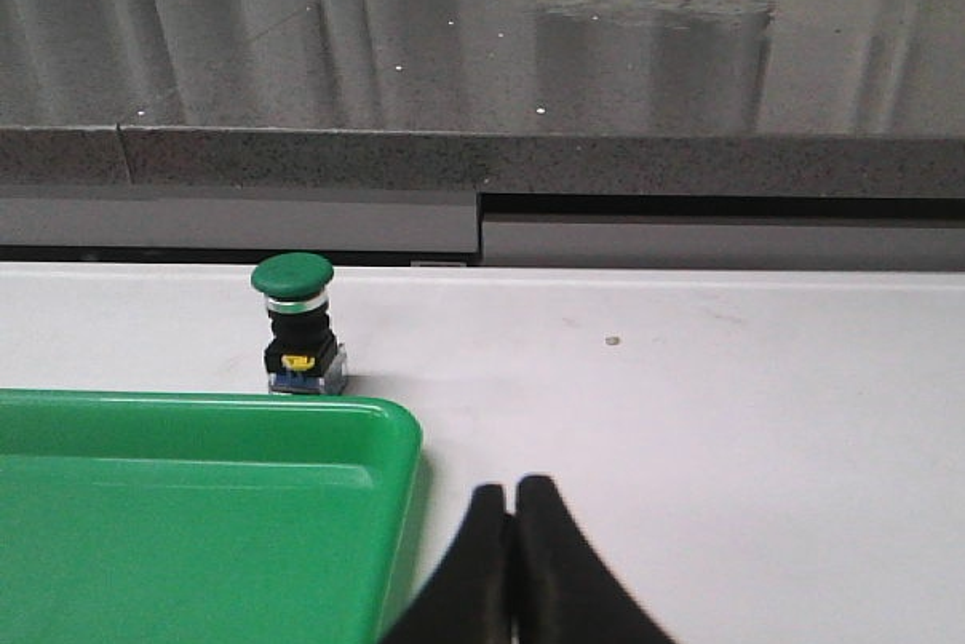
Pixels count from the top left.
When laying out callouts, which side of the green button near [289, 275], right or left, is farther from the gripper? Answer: left
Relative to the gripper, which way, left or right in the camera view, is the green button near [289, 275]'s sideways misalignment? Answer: left
